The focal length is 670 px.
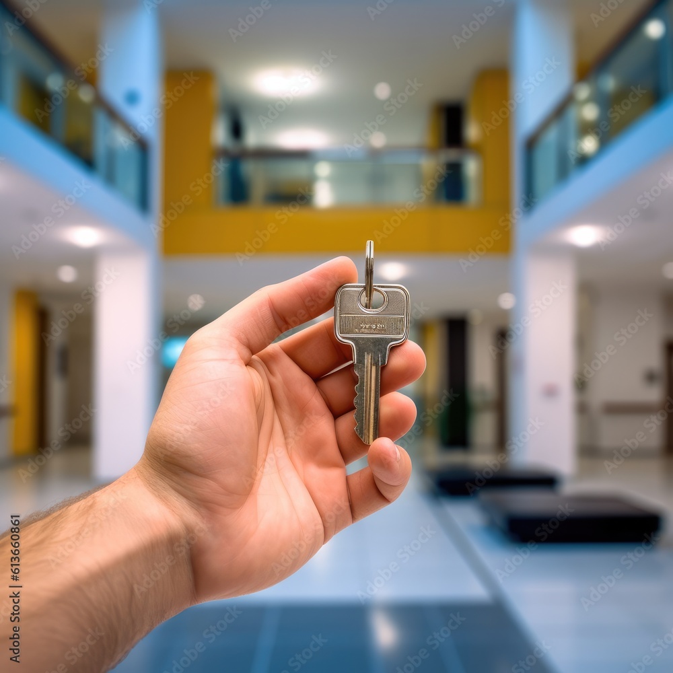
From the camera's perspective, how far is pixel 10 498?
8500 millimetres

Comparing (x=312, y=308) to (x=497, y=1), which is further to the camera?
(x=497, y=1)

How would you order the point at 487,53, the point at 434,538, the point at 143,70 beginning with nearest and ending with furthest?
the point at 434,538, the point at 143,70, the point at 487,53

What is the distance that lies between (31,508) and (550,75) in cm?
928

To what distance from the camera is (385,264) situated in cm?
1119

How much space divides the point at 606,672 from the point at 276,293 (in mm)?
3104

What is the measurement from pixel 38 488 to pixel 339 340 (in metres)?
8.97

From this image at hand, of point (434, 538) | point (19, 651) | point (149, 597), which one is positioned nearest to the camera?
point (19, 651)

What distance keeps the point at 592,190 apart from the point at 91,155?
225 inches

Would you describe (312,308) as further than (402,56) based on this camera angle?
No

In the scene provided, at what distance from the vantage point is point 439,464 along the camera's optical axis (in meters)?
12.4

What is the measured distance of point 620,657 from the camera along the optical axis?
363cm

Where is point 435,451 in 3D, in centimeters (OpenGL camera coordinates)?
(224, -262, -1522)

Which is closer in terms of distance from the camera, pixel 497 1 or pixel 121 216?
pixel 121 216

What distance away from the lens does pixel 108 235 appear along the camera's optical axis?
8.66 metres

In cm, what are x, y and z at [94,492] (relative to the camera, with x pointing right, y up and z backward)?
(-50, -32, -139)

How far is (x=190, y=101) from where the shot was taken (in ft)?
40.4

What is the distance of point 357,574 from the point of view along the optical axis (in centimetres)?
533

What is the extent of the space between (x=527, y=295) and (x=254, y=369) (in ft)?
29.9

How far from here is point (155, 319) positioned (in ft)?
33.0

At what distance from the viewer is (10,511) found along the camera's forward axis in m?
7.50

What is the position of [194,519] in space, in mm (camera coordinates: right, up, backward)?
(-290, -375, -1370)

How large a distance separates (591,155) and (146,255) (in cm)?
610
